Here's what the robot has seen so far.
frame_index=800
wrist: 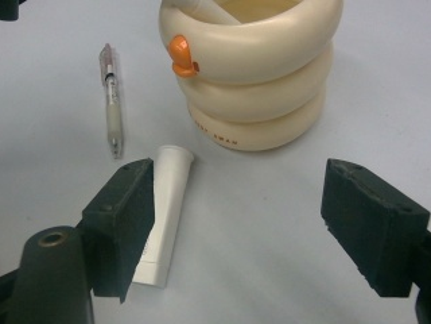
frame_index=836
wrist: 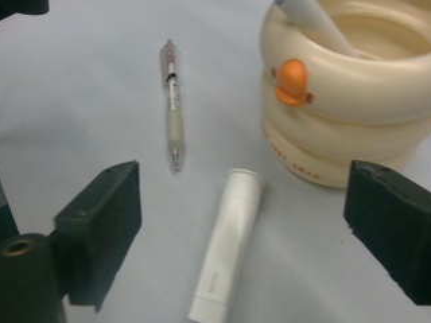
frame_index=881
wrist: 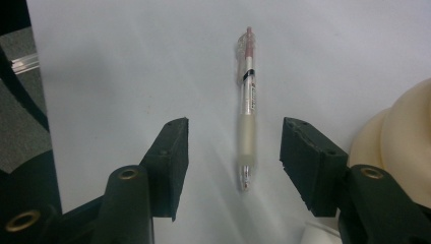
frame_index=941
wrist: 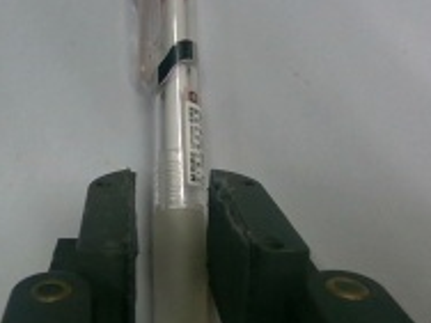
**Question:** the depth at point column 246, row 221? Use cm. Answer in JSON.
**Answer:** {"answer_cm": 7.7}

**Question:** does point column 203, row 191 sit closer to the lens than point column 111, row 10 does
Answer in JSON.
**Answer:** {"answer": true}

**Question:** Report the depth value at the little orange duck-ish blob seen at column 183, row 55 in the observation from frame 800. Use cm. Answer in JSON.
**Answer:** {"answer_cm": 14.8}

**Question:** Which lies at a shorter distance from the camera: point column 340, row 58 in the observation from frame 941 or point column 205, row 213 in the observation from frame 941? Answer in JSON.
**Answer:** {"answer": "point column 205, row 213 in the observation from frame 941"}

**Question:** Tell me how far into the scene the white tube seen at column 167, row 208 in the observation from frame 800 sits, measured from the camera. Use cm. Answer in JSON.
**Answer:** {"answer_cm": 18.2}

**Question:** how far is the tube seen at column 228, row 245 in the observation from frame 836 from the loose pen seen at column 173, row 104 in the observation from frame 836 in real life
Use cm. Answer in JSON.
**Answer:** {"answer_cm": 13.0}

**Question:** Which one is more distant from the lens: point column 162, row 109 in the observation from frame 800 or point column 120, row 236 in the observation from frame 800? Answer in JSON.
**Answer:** {"answer": "point column 162, row 109 in the observation from frame 800"}

